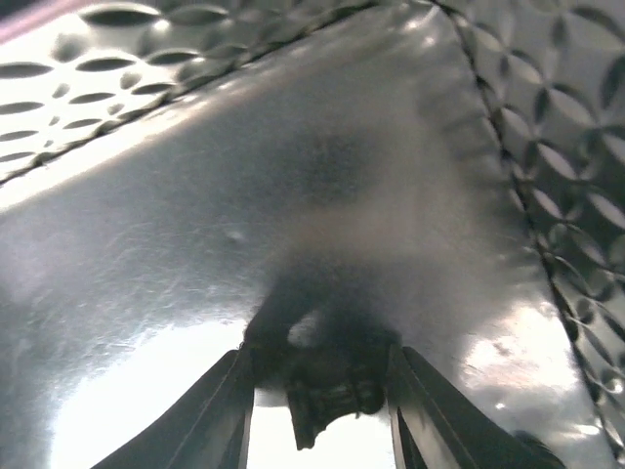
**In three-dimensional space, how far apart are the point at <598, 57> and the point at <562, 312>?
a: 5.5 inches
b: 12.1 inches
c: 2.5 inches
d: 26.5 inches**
c

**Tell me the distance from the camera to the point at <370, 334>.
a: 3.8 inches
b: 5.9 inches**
a

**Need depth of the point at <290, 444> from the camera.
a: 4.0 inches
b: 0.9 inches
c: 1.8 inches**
a

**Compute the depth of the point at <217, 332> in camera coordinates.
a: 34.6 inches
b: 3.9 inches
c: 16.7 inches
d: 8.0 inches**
b

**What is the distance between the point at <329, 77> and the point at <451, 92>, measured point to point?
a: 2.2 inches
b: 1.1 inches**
b

